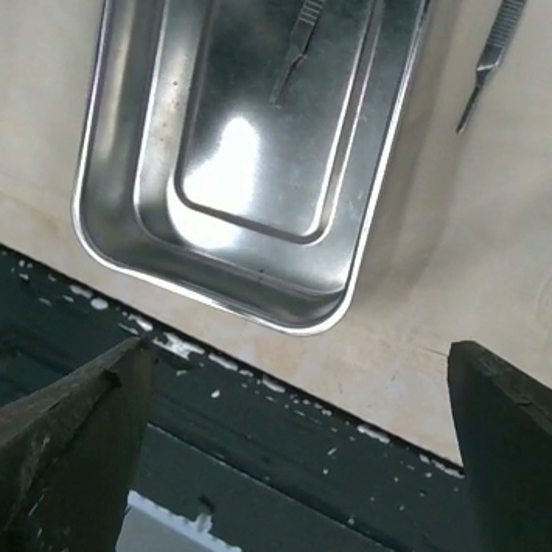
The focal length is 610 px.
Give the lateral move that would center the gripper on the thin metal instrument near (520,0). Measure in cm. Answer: right 9.6 centimeters
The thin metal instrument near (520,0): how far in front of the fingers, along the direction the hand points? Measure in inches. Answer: 7.4 inches
